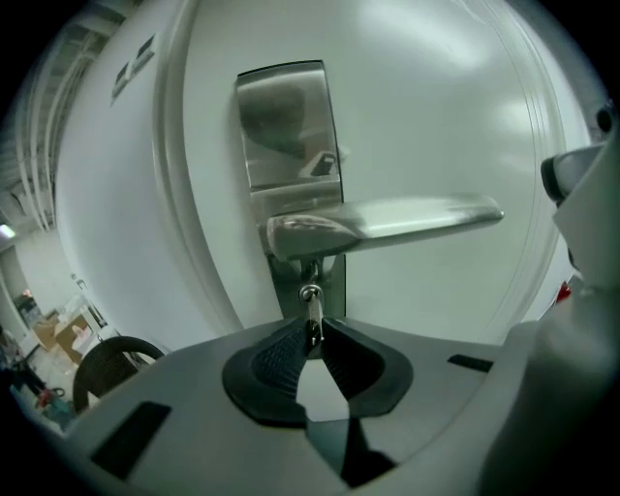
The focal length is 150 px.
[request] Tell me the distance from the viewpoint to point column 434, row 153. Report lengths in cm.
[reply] It's roughly 9.6 cm from the lens.
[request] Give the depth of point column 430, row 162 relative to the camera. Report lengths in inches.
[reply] 3.9 in or so.
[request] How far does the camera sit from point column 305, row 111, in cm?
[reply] 7.9 cm.
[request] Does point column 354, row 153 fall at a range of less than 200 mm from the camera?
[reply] Yes.
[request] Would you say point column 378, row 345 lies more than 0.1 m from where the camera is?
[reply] No.
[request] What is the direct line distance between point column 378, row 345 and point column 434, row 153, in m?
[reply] About 0.158 m apart.
